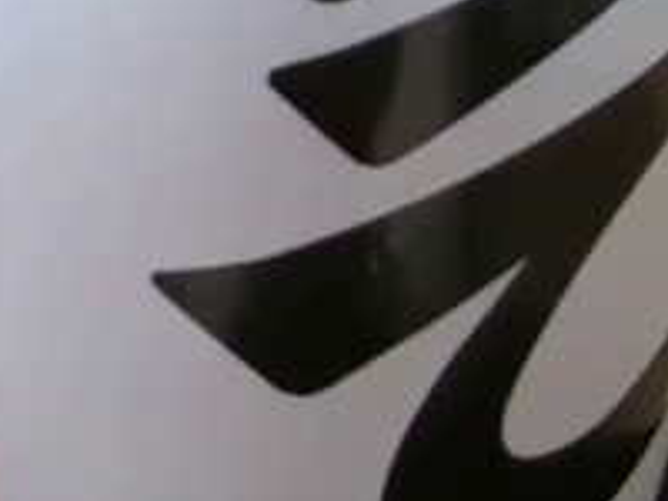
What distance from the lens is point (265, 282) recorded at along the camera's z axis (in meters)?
0.063

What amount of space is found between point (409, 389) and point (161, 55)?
25 millimetres

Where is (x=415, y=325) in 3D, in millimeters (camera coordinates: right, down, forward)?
(5, 5, 66)

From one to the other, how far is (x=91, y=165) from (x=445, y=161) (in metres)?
0.020

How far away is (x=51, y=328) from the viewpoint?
0.210ft

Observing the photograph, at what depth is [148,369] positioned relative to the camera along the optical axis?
0.212ft

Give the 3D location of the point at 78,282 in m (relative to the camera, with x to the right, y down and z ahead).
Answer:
(-0.015, 0.002, 0.062)

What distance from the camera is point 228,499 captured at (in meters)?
0.068

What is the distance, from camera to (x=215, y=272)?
6.2 cm

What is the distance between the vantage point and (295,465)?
0.068 meters

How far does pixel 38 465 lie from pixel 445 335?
2.7 centimetres

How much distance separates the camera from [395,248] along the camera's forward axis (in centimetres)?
6.4

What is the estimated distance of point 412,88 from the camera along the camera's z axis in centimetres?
6.0

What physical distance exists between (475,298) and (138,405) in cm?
2.1

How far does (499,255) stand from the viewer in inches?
2.60

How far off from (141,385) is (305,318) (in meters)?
0.011

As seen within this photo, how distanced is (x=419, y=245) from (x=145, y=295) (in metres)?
0.016

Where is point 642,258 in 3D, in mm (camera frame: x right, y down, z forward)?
(19, 1, 72)
